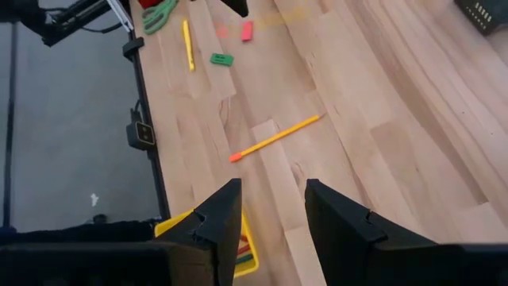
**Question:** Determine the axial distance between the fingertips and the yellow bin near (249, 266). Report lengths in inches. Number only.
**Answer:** 7.8

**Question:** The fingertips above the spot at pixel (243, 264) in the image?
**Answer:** yes

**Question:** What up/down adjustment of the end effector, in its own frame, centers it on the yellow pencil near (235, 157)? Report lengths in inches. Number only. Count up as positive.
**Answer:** -5.0

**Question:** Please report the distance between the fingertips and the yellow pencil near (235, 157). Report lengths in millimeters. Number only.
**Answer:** 356

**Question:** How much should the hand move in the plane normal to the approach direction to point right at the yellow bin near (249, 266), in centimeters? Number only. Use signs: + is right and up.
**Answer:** [-1.4, -24.7]

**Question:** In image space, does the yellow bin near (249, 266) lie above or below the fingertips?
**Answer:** below

